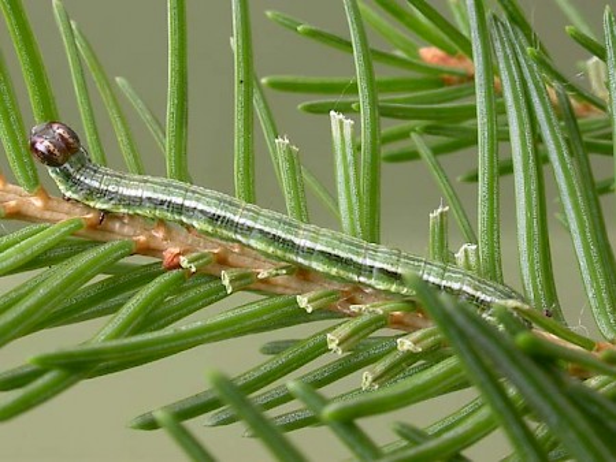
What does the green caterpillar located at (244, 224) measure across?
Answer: I'd put it at 0.2 centimetres.
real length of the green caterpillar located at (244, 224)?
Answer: Estimated 2.6 centimetres.
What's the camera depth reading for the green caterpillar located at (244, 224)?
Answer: Maybe 6.5 centimetres.
